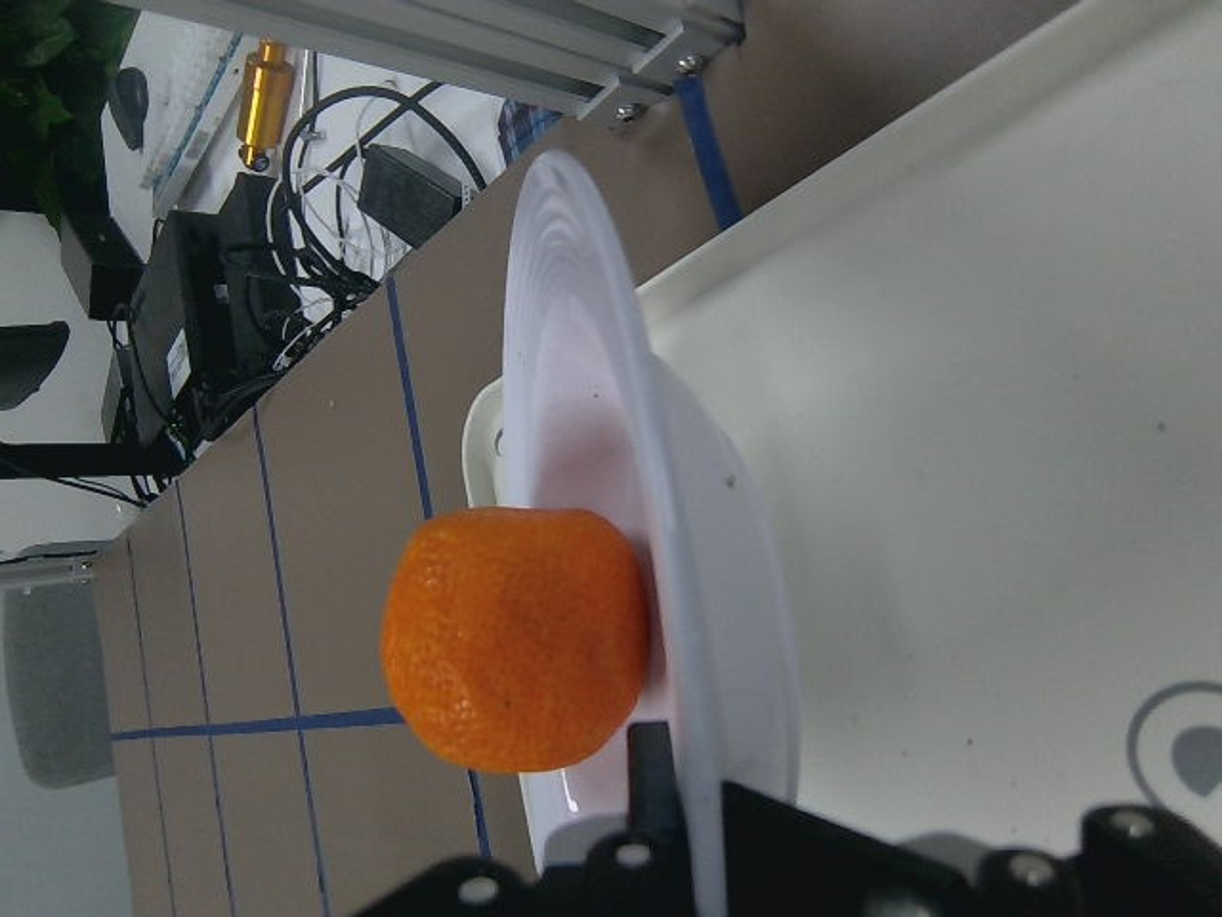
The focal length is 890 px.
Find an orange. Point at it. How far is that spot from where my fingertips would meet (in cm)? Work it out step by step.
Where the fingertips would meet: pixel (680, 778), depth ≈ 16.0 cm
Orange: pixel (516, 625), depth ≈ 18.0 cm
Forward = object depth − fingertip depth = 18.0 − 16.0 = 2.0 cm
Right of the fingertips ≈ -3.2 cm
Down from the fingertips ≈ -2.4 cm
Distance = √(forward² + right² + down²) = √(2.0² + (-3.2)² + (-2.4)²) = 4.5 cm
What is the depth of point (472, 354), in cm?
42.4
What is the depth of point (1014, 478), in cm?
22.6
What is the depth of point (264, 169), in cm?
77.0
